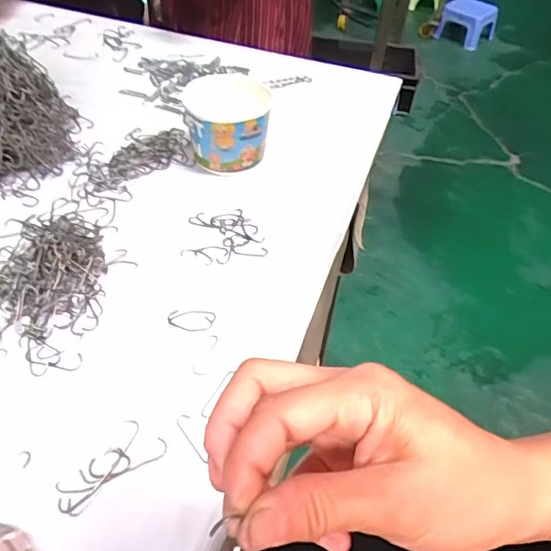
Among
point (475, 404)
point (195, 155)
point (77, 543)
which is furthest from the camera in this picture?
point (475, 404)

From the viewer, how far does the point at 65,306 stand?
1.429 ft

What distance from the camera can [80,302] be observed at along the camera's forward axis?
441 mm

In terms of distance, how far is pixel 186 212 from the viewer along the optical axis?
52.5cm

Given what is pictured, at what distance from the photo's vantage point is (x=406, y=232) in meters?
1.664

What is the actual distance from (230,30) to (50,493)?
30.60 inches

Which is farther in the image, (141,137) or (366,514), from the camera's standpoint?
(141,137)

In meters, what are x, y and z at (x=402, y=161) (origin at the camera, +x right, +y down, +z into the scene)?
(0.469, -0.422, 1.925)

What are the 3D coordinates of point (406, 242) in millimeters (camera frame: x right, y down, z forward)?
(411, -105, 1632)

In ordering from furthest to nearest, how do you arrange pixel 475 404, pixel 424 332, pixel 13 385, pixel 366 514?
pixel 424 332
pixel 475 404
pixel 13 385
pixel 366 514

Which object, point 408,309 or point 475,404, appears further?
point 408,309

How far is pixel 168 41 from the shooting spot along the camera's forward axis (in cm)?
79.3

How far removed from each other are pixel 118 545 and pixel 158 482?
43mm

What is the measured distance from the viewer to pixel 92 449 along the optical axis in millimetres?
355

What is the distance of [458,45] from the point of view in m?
2.593

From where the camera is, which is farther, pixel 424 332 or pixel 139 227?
pixel 424 332

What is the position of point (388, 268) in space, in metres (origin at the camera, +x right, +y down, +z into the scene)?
(0.334, -0.020, 1.541)

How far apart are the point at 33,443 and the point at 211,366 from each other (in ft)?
0.438

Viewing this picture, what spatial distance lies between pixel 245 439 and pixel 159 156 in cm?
46.1

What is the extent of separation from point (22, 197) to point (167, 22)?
468mm

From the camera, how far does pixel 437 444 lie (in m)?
0.180

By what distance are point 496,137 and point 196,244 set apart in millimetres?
1977

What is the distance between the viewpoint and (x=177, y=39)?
2.635ft
